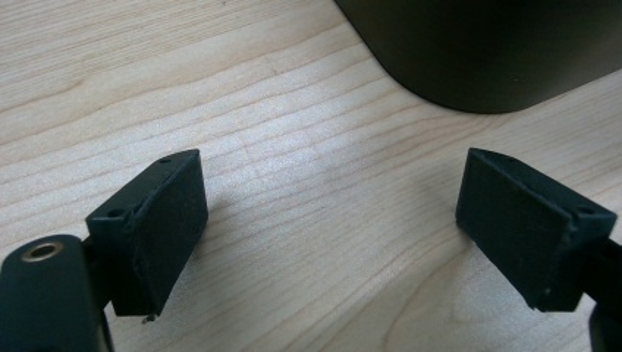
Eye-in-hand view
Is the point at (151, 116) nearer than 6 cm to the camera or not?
no
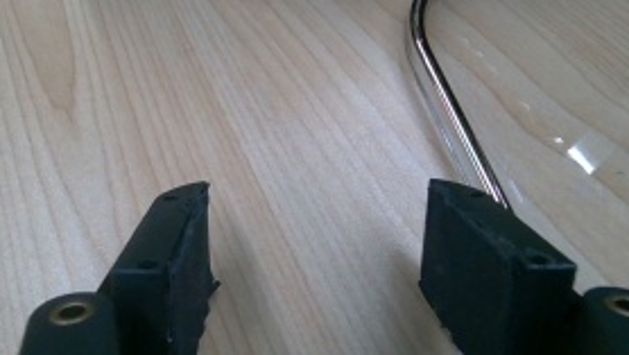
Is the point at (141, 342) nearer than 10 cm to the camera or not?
yes
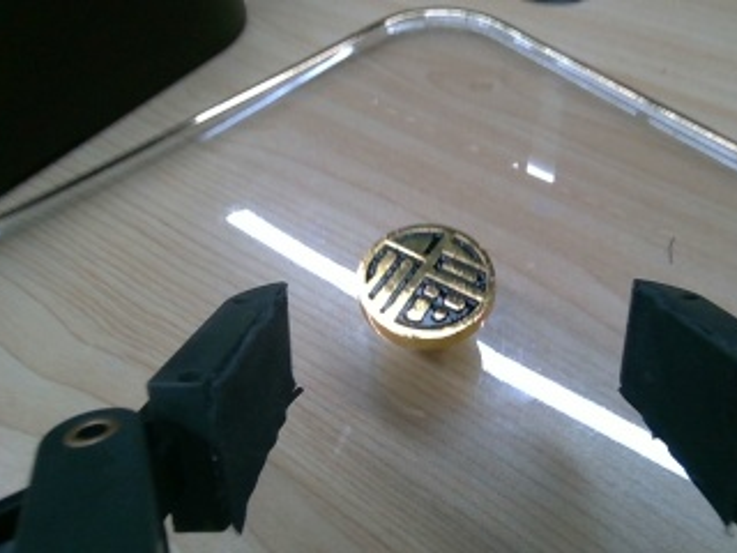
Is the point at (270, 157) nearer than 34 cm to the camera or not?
yes
